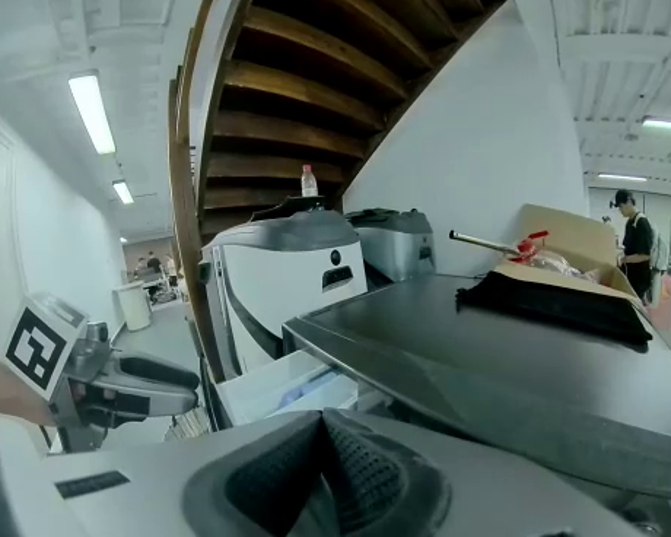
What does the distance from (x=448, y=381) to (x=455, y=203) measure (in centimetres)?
149.0

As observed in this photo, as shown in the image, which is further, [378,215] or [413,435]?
[378,215]

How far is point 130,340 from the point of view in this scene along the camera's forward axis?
278.0cm

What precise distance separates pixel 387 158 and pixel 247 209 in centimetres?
115.0

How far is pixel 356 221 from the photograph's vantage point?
4.172ft

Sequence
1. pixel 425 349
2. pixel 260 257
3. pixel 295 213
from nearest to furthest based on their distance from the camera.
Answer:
pixel 425 349 < pixel 260 257 < pixel 295 213

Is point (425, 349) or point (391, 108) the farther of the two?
point (391, 108)

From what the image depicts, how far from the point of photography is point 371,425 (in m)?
0.079

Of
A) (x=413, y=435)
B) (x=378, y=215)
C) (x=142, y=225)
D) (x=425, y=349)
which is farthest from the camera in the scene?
(x=142, y=225)

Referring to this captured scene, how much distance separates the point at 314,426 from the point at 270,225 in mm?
650

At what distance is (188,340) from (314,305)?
2.956m

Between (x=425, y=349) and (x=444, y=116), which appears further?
(x=444, y=116)

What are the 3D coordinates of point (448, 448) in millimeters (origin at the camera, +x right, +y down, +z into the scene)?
(41, 62, 58)

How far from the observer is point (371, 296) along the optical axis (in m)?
0.488

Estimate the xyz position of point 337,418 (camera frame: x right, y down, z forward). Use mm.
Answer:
(1, 68, 86)

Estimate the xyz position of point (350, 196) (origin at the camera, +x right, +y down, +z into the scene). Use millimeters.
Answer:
(136, -640, 1935)

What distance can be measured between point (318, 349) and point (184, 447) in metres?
0.221

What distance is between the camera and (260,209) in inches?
68.83

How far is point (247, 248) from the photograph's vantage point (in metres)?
0.655

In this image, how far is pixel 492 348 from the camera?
0.223 m

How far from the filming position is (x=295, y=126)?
1.310 m

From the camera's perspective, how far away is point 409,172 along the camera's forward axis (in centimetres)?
154.3

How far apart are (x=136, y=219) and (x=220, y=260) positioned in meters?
5.352
